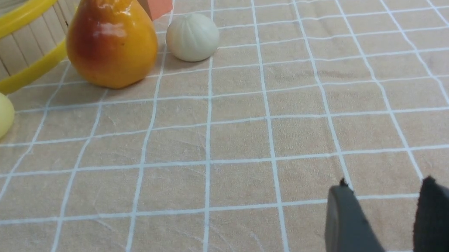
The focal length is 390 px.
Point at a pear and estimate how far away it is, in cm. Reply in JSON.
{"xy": [110, 36], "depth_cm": 30.8}
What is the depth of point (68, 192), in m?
0.272
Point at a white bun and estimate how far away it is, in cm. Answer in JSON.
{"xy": [193, 37], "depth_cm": 35.7}
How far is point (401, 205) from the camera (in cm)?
23.9
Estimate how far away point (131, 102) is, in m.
0.338
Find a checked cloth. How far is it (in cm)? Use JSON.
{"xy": [291, 87], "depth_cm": 33.2}
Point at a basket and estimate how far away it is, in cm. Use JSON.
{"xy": [2, 23], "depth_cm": 33.3}
